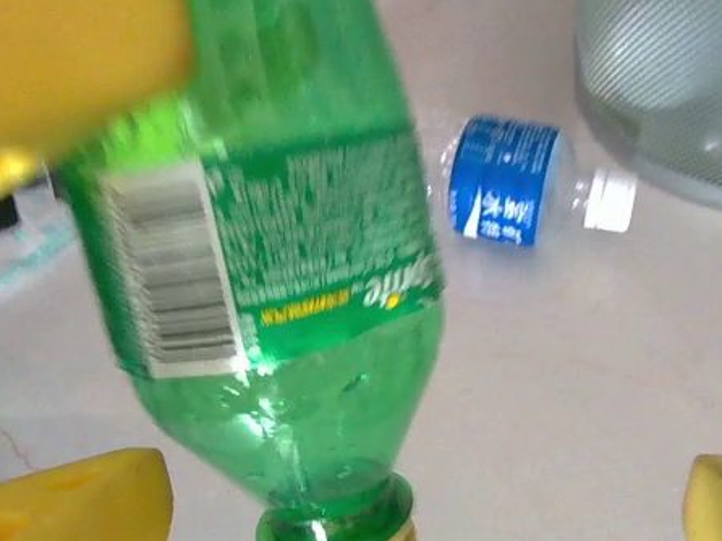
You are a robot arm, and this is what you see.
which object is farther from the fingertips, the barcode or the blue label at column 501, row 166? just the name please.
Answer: The blue label.
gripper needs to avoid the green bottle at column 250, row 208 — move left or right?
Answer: Right.
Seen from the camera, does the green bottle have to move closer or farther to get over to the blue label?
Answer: Farther.
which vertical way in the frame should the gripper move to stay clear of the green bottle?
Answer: Down.
